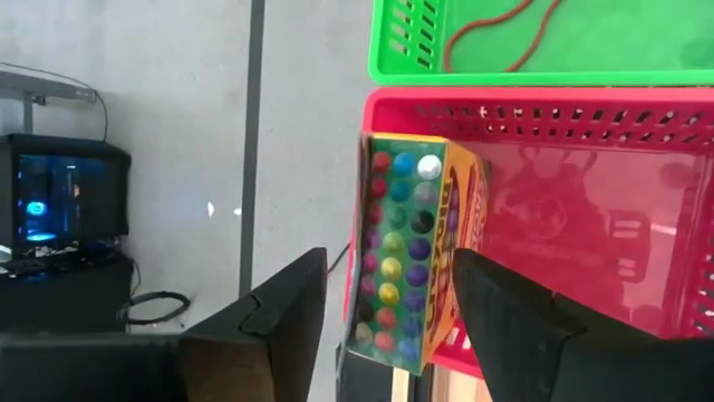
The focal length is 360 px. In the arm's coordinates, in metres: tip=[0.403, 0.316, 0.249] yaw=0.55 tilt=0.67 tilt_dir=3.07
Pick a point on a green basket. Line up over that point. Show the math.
Green basket: at (618, 42)
Going straight down, the gripper lands at: (393, 267)
Error right in the picture ≈ 0.062 m
Error up in the picture ≈ 0.093 m
Picture right, in the arm's axes = (cos(yaw), sin(yaw)) = (cos(0.55), sin(0.55)) = (0.853, 0.523)
Picture up, in the arm's axes = (-sin(yaw), cos(yaw)) = (-0.523, 0.853)
Move = error right × picture right + error up × picture up = 0.062 × (0.853, 0.523) + 0.093 × (-0.523, 0.853) = (0.004, 0.112) m
New position = tip + move = (0.403, 0.316) + (0.004, 0.112) = (0.407, 0.428) m
Length of the move = √(0.004² + 0.112²) = 0.112 m
Already lined up (within 0.02 m)? 0.112 ≥ 0.02, so no
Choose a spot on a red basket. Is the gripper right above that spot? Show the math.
Red basket: at (598, 152)
Going straight down, the gripper lands at: (393, 267)
Error right in the picture ≈ 0.054 m
Error up in the picture ≈ 0.044 m
Picture right, in the arm's axes = (cos(yaw), sin(yaw)) = (cos(0.55), sin(0.55)) = (0.853, 0.523)
Picture up, in the arm's axes = (-sin(yaw), cos(yaw)) = (-0.523, 0.853)
Move = error right × picture right + error up × picture up = 0.054 × (0.853, 0.523) + 0.044 × (-0.523, 0.853) = (0.023, 0.066) m
New position = tip + move = (0.403, 0.316) + (0.023, 0.066) = (0.426, 0.382) m
Length of the move = √(0.023² + 0.066²) = 0.070 m
Lined up (within 0.02 m)? 0.070 ≥ 0.02, so no
